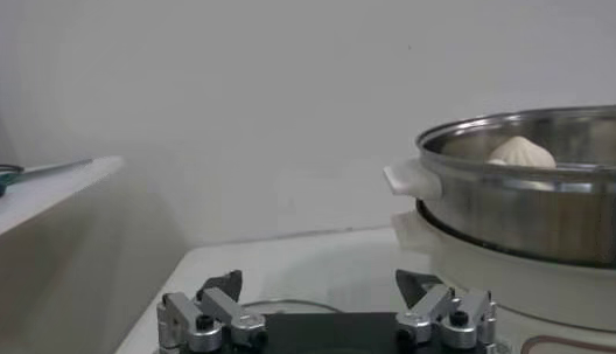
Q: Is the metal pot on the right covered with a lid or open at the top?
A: The metal pot is open at the top, with no lid on it.
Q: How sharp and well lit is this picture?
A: The picture is a little soft and grainy, with dull, even indoor light.
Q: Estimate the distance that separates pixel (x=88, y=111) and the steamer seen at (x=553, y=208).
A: about 73.8 cm
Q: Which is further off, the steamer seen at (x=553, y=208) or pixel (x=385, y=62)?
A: pixel (x=385, y=62)
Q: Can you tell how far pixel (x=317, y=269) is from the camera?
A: about 62.5 cm
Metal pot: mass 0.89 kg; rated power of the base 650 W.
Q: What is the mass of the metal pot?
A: 0.89 kg
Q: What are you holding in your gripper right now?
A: Nothing
